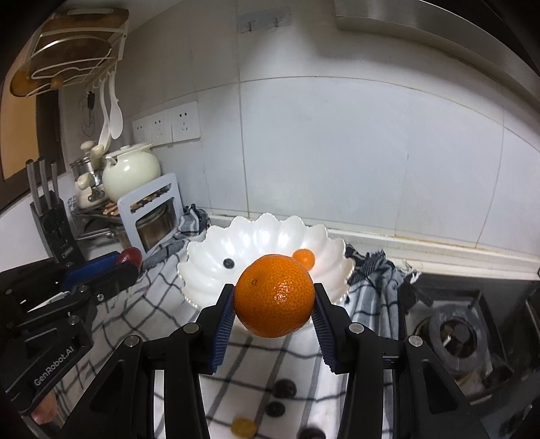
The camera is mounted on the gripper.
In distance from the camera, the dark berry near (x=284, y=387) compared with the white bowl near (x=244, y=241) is closer.
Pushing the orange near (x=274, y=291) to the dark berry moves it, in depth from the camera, farther
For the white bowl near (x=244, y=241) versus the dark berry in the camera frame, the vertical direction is up.
